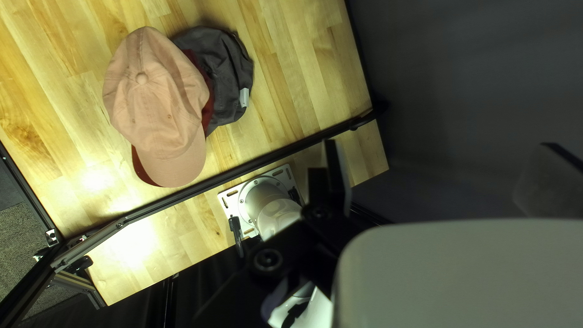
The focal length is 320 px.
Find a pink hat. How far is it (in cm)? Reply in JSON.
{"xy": [155, 86], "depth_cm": 52.2}
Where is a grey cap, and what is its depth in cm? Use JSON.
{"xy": [215, 45], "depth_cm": 61.3}
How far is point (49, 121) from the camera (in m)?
0.60
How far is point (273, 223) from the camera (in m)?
0.52
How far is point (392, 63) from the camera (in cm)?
69.3
